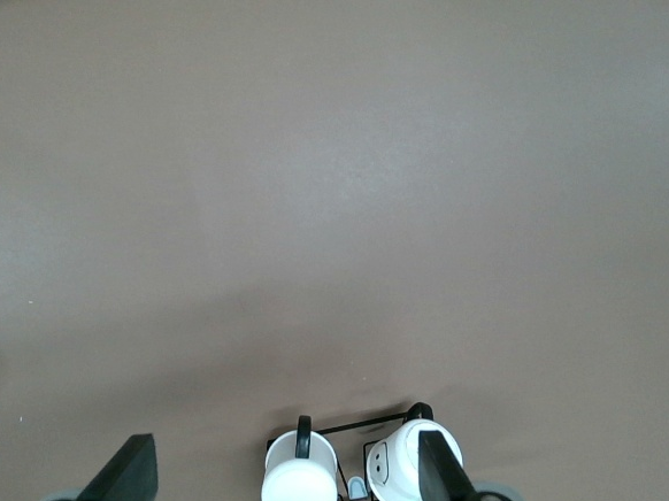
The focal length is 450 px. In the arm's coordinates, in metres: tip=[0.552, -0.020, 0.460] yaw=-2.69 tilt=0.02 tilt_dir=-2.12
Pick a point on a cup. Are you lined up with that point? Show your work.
Cup: at (298, 488)
Spot straight below the gripper: (301, 285)
Error right in the image ≈ -0.006 m
Error up in the image ≈ -0.208 m
Image right, in the arm's axes = (cos(yaw), sin(yaw)) = (cos(-2.69), sin(-2.69)) = (-0.900, -0.436)
Image up, in the arm's axes = (-sin(yaw), cos(yaw)) = (0.436, -0.900)
Move = error right * image right + error up * image up = -0.006 * (-0.900, -0.436) + (-0.208) * (0.436, -0.900) = (-0.085, 0.190) m
Target = tip + move = (0.552, -0.020) + (-0.085, 0.190) = (0.467, 0.170) m
Length of the move = sqrt((-0.085)^2 + 0.190^2) = 0.208 m
Lined up (within 0.02 m)? 0.208 >= 0.02, so no
